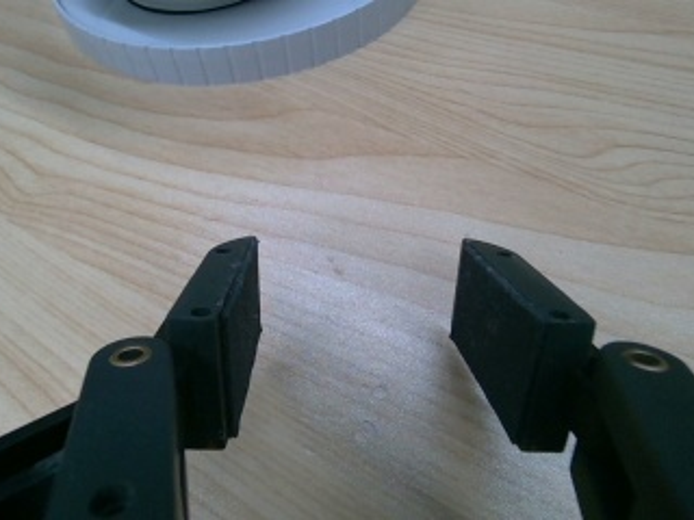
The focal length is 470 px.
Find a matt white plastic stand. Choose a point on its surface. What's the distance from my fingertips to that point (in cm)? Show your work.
Where the fingertips would meet: at (357, 287), depth ≈ 11.2 cm
Matt white plastic stand: at (254, 40), depth ≈ 16.4 cm
Ahead = object depth − fingertip depth = 16.4 − 11.2 = 5.2 cm
Right of the fingertips ≈ -3.2 cm
Down from the fingertips ≈ -8.3 cm
Distance = √(ahead² + right² + down²) = √(5.2² + (-3.2)² + (-8.3)²) = 10.3 cm
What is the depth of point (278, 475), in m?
0.10
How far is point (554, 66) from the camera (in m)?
0.17
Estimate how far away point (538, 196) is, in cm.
13.6
